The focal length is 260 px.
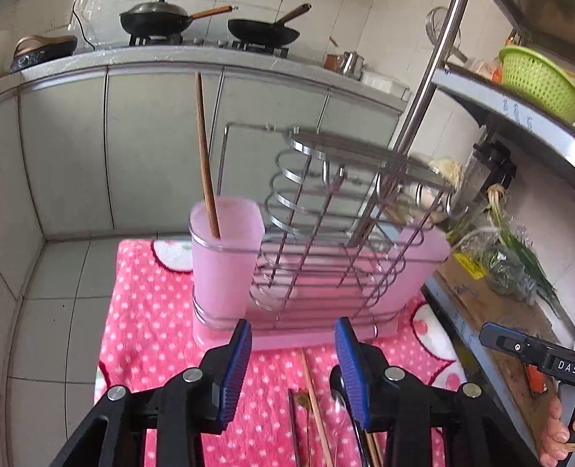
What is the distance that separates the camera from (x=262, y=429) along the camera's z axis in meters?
0.22

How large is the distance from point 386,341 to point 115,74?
1006mm

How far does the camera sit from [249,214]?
22.1cm

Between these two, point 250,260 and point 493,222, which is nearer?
point 250,260

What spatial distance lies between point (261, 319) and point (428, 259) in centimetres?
19.5

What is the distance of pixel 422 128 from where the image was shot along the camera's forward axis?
950 millimetres

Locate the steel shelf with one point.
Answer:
[554,136]

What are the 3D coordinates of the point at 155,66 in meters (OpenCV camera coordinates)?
(-0.420, -0.544, 0.640)

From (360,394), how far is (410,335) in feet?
1.17

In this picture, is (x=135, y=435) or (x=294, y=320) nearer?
(x=135, y=435)

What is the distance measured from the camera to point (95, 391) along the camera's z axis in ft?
0.61

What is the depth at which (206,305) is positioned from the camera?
0.794 feet

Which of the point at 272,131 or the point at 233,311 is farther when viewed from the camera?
the point at 272,131

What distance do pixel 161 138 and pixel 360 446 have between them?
978mm

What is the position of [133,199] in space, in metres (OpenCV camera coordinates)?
(-0.606, -0.146, 0.909)

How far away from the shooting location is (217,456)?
18.1 cm

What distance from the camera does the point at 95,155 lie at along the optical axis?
2.413 feet

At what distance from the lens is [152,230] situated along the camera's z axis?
1.03 metres
